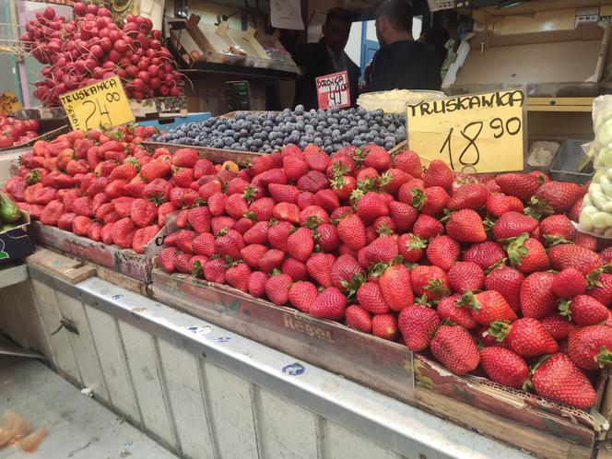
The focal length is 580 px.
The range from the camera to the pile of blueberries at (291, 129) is 131 centimetres.
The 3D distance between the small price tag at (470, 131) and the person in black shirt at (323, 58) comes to 183 centimetres.
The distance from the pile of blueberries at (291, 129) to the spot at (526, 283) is 70 centimetres.
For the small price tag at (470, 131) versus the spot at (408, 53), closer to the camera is the small price tag at (470, 131).
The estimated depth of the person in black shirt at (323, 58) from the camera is 273 centimetres.
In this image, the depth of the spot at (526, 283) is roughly 76 centimetres.
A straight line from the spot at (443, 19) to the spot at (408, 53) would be 76 centimetres long.
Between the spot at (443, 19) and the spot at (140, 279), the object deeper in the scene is the spot at (443, 19).
